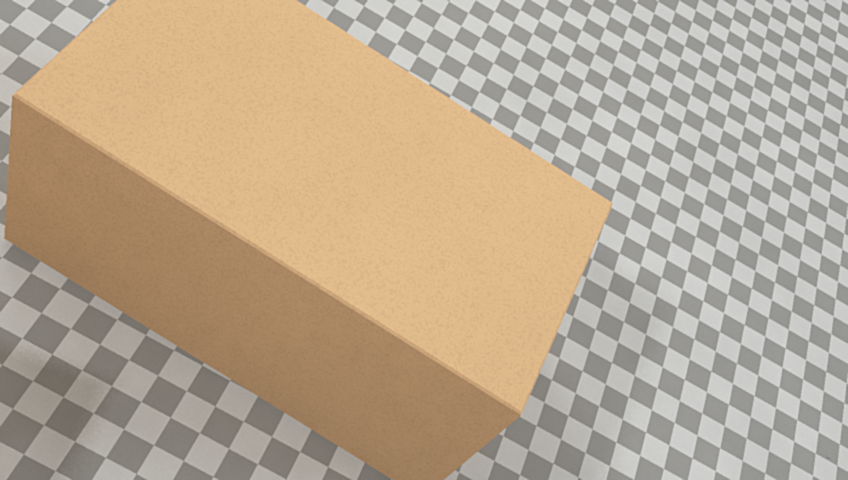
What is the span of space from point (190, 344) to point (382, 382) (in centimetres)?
8.4

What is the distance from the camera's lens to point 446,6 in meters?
0.539

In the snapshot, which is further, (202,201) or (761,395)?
(761,395)

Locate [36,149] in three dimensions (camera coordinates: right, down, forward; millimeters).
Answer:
(-126, -29, 328)

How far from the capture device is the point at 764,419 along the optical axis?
18.64 inches

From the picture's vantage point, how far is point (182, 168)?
0.320 m

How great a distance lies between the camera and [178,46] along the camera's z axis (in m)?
0.344

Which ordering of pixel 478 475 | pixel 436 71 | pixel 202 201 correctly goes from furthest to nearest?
pixel 436 71 > pixel 478 475 > pixel 202 201

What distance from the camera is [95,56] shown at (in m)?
0.330

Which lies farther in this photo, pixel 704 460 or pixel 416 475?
pixel 704 460

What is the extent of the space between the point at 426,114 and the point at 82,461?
6.81 inches

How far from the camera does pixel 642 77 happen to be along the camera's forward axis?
568 mm

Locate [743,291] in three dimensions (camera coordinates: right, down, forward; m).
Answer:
(0.162, 0.026, 0.511)

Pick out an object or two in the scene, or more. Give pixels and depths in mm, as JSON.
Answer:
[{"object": "box", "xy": [302, 221], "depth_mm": 326}]

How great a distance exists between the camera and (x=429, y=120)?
369 millimetres

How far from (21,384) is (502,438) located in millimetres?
188

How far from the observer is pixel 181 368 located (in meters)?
0.382

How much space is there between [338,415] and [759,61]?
0.382 m
